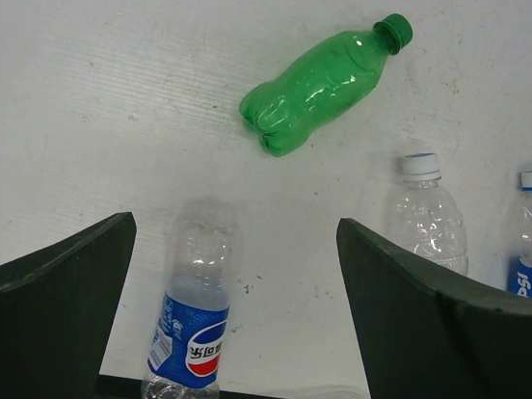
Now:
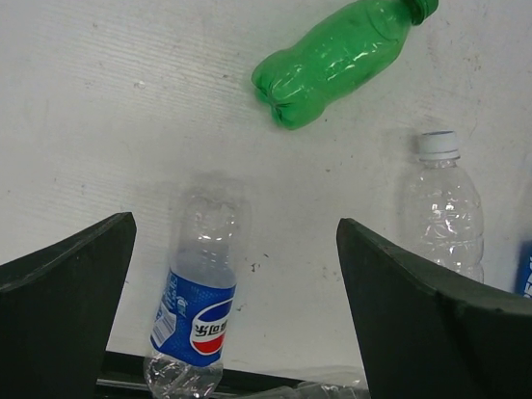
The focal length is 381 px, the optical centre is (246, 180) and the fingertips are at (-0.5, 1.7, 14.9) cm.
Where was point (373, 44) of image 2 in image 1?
[351, 75]
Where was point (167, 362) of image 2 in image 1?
[164, 385]
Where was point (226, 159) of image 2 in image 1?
[217, 185]
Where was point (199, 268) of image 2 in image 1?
[193, 291]
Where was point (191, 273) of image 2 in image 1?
[185, 297]
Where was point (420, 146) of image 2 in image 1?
[404, 167]
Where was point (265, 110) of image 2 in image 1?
[253, 138]
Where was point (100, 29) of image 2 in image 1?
[96, 67]
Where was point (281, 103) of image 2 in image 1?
[267, 132]
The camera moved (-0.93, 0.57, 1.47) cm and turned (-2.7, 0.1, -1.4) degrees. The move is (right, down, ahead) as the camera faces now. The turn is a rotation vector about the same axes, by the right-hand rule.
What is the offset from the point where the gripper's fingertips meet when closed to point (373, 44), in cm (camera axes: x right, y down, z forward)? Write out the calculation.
In image 1: (351, 75)
Lens distortion: small, but the parallax is too slight for a reliable depth
Estimated depth ≈ 27.9 cm
Right of the camera ≈ 9.4 cm
Down from the camera ≈ -10.1 cm
Offset = (right, down, depth) − fingertips = (9.4, -10.1, 27.9) − (-0.5, 1.7, 14.9) = (9.9, -11.8, 13.0) cm
Between the fingers? no
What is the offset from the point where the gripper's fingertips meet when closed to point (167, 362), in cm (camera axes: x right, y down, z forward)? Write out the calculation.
In image 1: (164, 385)
Lens distortion: small
Without the rotation = (164, 385) rotated by (2.7, -0.1, 1.4) degrees = (161, 360)
Disparity in x = 161 − 167 = -6 px, too small to triangulate
Estimated depth ≈ 31.6 cm
Right of the camera ≈ -6.7 cm
Down from the camera ≈ 15.3 cm
Offset = (right, down, depth) − fingertips = (-6.7, 15.3, 31.6) − (-0.5, 1.7, 14.9) = (-6.2, 13.6, 16.7) cm
Between the fingers? no
